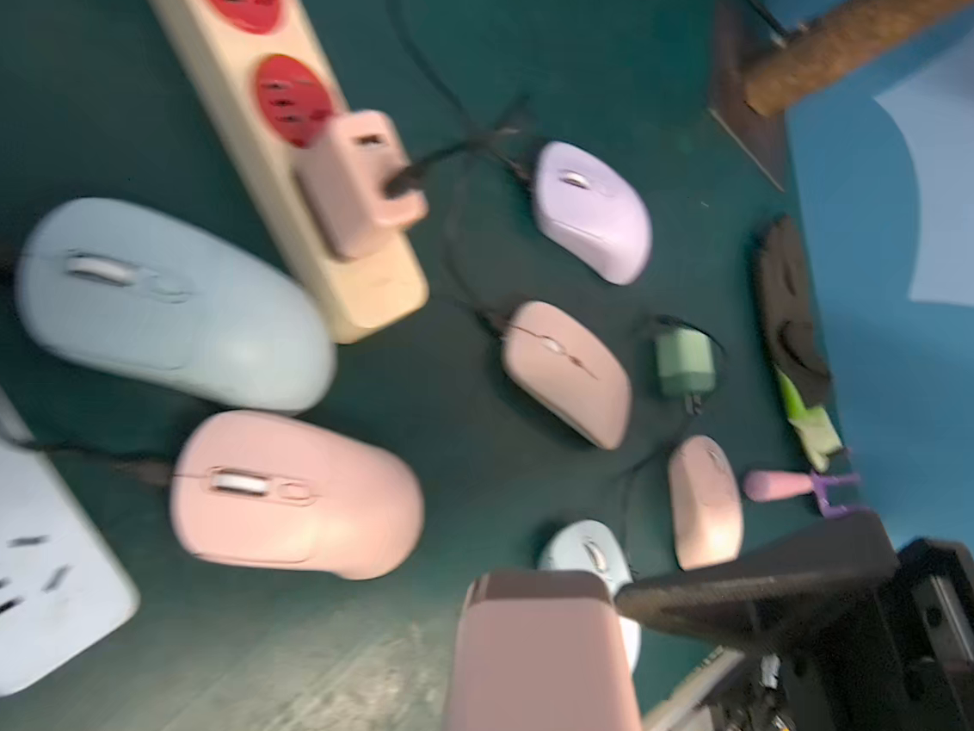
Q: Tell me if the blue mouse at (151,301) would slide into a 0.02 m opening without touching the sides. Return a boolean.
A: False
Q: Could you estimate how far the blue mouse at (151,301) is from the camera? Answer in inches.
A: About 8.1 in
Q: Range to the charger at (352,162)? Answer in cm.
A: About 21.4 cm
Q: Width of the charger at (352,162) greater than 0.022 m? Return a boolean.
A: True
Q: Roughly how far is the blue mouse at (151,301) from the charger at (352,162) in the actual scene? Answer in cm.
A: About 8.5 cm
